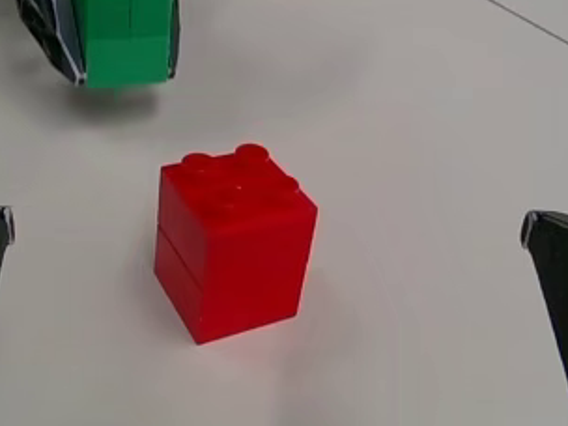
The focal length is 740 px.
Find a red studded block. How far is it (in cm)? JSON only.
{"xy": [236, 219], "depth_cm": 17.8}
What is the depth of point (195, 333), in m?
0.191
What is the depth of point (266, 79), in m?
0.322
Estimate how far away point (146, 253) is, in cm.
22.0
